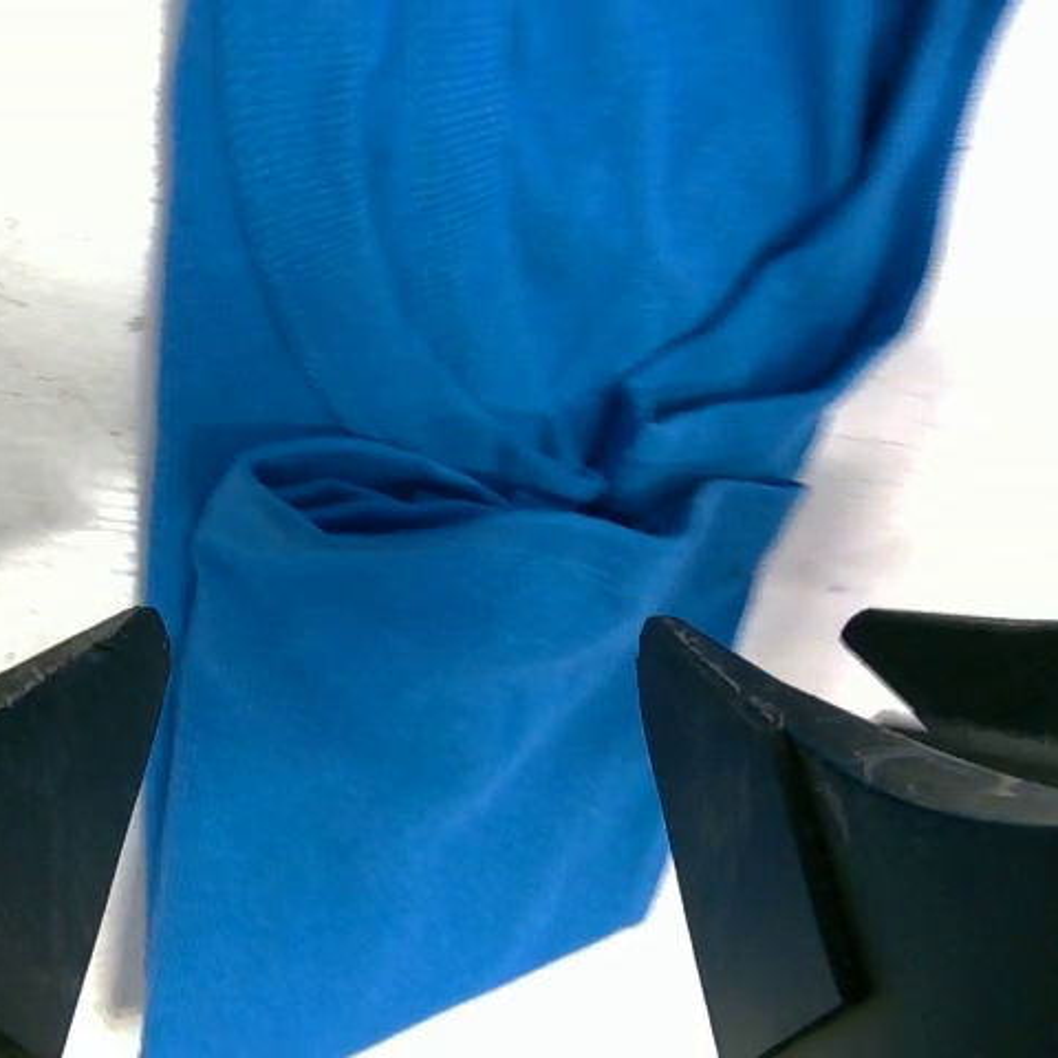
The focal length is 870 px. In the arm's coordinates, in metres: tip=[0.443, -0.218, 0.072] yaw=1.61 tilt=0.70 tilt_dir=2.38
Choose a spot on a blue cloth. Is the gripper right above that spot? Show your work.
Blue cloth: at (530, 274)
Where the gripper would land: (315, 559)
Gap right in the image ≈ 0.059 m
Gap up in the image ≈ 0.052 m
Image right, in the arm's axes = (cos(yaw), sin(yaw)) = (cos(1.61), sin(1.61)) = (-0.039, 0.999)
Image up, in the arm's axes = (-sin(yaw), cos(yaw)) = (-0.999, -0.039)
Move = gap right × image right + gap up × image up = 0.059 × (-0.039, 0.999) + 0.052 × (-0.999, -0.039) = (-0.054, 0.057) m
Target = tip + move = (0.443, -0.218) + (-0.054, 0.057) = (0.389, -0.161) m
Length of the move = √((-0.054)² + 0.057²) = 0.079 m
Lined up (within 0.02 m)? 0.079 ≥ 0.02, so no
